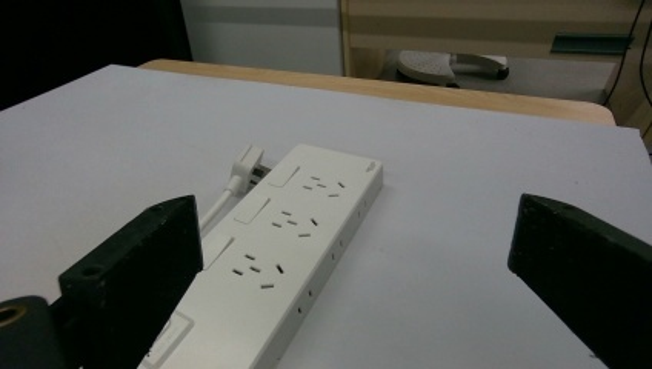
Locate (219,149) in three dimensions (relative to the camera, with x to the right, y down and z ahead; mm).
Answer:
(-117, -38, 367)

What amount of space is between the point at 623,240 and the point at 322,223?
0.18 m

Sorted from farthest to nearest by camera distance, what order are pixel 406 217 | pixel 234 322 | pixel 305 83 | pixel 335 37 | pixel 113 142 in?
pixel 335 37 > pixel 305 83 > pixel 113 142 > pixel 406 217 > pixel 234 322

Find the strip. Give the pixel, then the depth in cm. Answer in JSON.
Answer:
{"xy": [285, 246], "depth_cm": 22.0}

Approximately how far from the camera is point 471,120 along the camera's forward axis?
0.37 meters

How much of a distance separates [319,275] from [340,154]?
0.396ft

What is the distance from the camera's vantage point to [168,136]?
403 mm

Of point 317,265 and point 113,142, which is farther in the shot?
point 113,142

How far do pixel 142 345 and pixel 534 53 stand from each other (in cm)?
143.7

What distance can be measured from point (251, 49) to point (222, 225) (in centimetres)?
150.3

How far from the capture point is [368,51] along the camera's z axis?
162.5 centimetres

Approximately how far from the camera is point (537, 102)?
0.42m

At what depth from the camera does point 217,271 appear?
0.688ft

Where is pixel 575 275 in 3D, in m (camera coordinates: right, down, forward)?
(0.055, 0.020, 0.073)

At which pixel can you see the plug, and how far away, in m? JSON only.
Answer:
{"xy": [248, 166], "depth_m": 0.283}

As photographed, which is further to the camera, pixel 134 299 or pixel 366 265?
pixel 366 265

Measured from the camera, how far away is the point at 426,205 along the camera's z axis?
10.69 inches

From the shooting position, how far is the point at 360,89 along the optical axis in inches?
19.33

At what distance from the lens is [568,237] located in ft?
0.24
